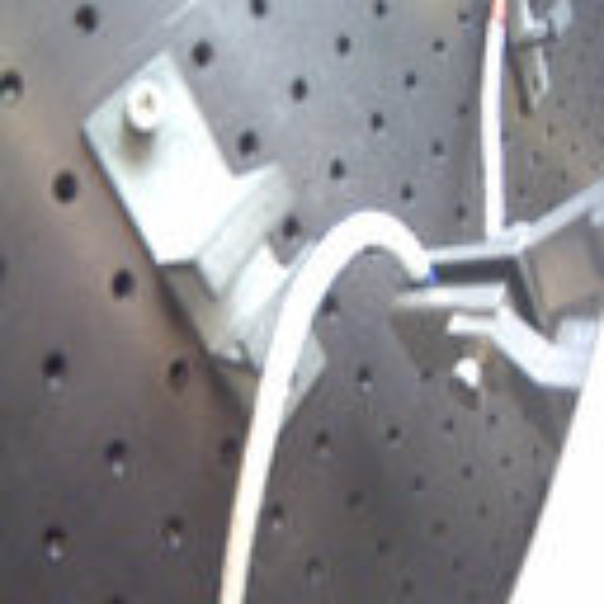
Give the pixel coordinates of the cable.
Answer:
(304, 332)

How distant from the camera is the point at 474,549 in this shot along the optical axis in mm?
223

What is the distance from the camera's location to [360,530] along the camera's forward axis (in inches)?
6.91

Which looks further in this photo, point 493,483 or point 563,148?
point 563,148

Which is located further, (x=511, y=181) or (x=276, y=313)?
(x=511, y=181)

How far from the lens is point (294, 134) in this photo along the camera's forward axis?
15.3cm

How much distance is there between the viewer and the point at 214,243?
0.356ft

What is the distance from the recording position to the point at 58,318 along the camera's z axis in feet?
0.37

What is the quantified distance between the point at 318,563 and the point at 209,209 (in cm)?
9.9

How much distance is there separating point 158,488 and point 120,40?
0.304 ft

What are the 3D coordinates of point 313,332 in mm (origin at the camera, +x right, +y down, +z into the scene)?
(2, 7, 159)

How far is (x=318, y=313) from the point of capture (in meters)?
0.16

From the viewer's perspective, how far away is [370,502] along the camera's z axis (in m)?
0.18

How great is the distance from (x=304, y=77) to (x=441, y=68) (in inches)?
2.88

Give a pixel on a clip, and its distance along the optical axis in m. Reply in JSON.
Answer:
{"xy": [209, 200], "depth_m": 0.133}

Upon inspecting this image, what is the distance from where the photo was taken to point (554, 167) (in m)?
0.26

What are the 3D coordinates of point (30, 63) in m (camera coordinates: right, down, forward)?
(-0.069, -0.046, 0.106)

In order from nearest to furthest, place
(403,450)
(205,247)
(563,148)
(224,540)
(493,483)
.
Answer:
(205,247), (224,540), (403,450), (493,483), (563,148)

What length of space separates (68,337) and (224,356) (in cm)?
4.1
